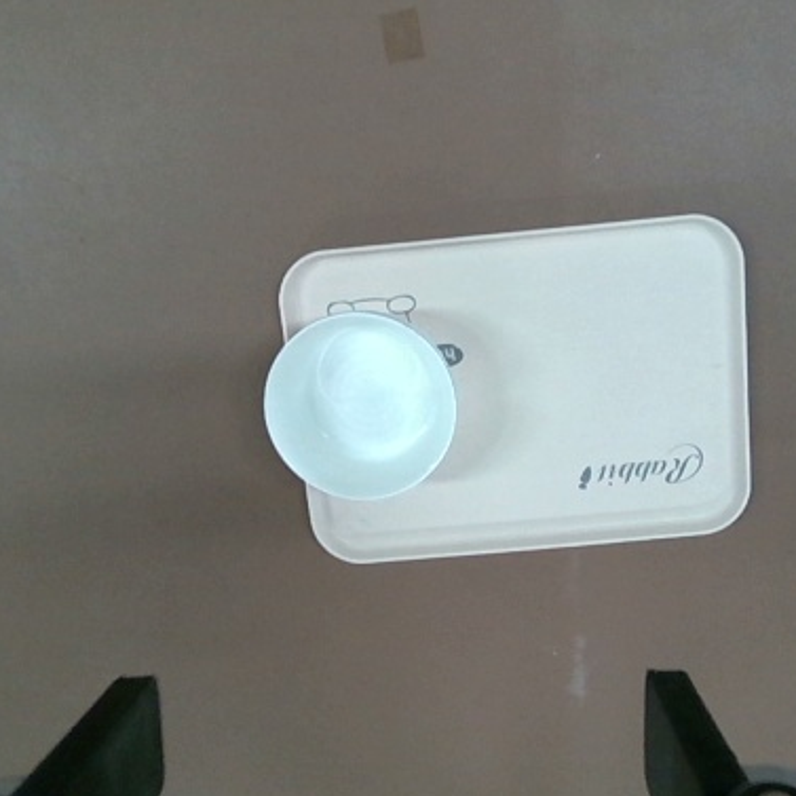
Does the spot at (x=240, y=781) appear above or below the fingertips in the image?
below

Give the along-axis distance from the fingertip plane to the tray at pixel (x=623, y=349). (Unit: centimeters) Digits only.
39.4

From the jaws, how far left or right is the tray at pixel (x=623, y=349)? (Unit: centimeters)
12.1 to the right

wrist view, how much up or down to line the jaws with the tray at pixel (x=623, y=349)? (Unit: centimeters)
4.8 up

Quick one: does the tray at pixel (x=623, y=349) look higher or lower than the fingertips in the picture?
higher

